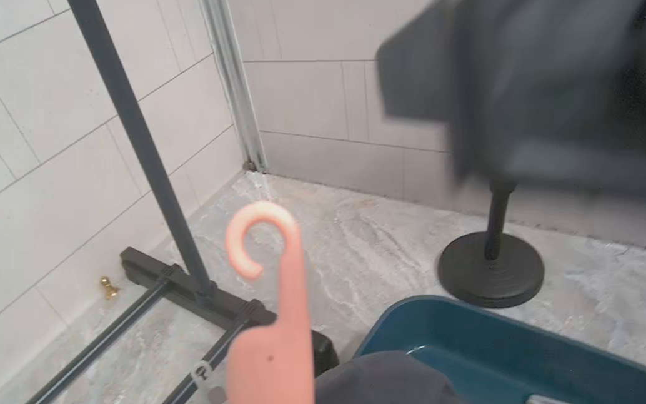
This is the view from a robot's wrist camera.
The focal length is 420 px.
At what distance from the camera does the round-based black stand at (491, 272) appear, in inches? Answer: 19.8 in
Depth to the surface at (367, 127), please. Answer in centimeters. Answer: 70.2 cm
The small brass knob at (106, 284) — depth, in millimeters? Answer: 600 mm
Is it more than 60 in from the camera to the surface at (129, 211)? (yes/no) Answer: no
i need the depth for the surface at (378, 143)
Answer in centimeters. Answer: 70.6 cm
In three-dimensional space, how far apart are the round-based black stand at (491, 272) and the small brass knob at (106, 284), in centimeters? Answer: 53.4 cm
